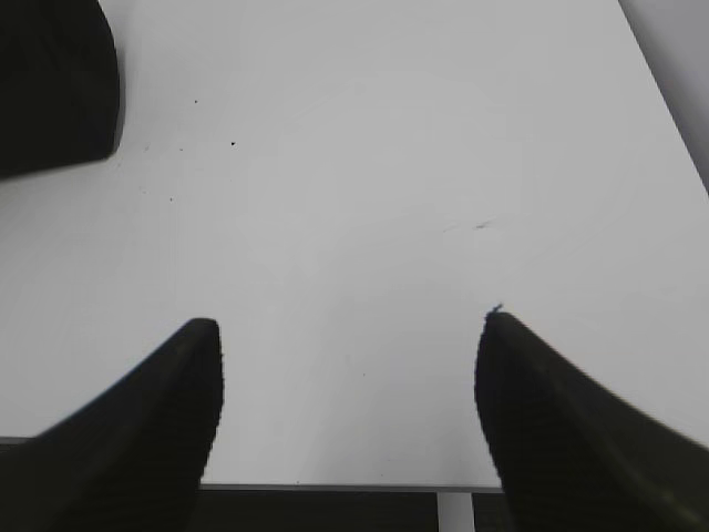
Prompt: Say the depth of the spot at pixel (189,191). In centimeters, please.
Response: It's about 41.4 centimeters away.

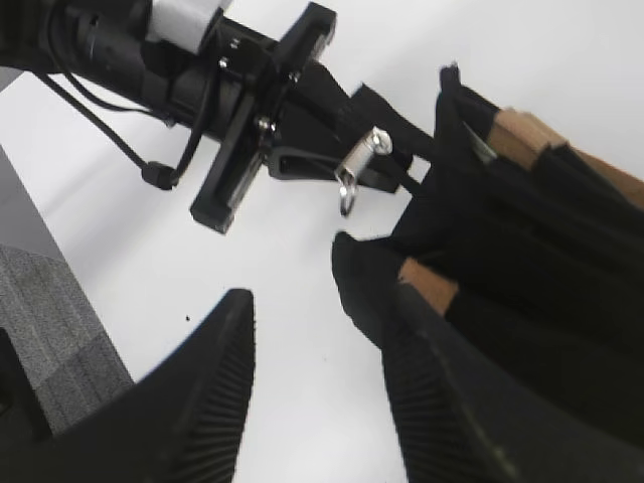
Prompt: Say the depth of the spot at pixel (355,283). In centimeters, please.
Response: It's about 23.4 centimeters away.

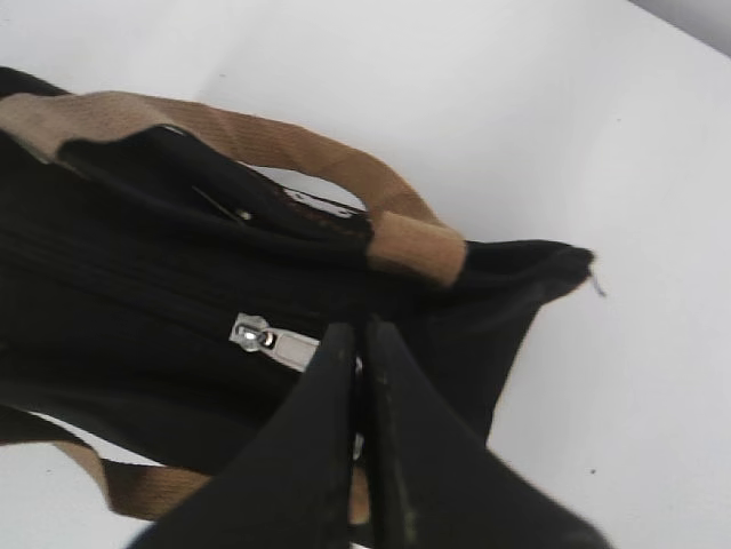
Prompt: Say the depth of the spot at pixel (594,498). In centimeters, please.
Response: It's about 31.6 centimeters away.

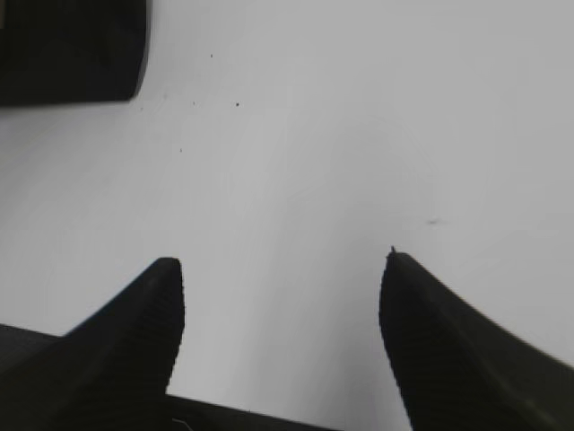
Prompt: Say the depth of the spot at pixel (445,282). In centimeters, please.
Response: It's about 36.3 centimeters away.

